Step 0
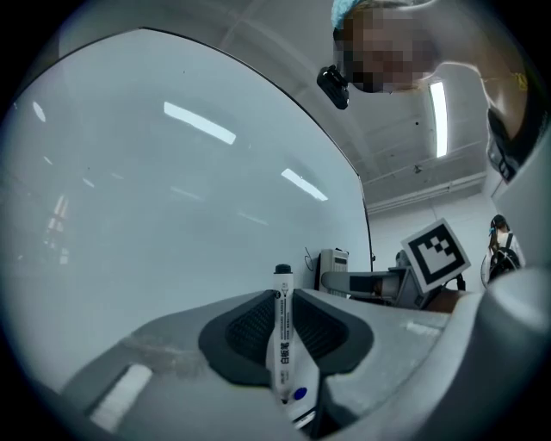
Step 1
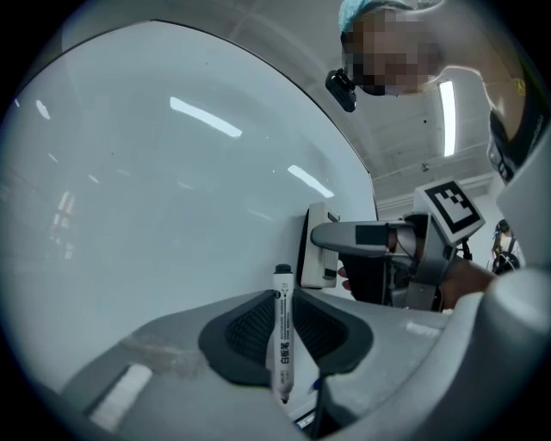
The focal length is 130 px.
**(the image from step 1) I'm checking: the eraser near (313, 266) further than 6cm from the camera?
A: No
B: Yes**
B

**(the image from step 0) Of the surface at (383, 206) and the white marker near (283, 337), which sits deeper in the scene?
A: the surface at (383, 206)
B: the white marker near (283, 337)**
A

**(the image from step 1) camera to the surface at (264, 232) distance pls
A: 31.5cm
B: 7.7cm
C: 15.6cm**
C

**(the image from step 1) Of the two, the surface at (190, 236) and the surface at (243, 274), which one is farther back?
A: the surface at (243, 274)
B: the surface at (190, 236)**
A

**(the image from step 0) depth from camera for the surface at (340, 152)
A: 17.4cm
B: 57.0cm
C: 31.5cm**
B

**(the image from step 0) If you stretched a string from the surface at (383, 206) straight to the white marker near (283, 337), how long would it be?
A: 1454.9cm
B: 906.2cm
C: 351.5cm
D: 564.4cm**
C

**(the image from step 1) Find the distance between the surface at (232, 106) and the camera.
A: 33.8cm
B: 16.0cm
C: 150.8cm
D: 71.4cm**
B

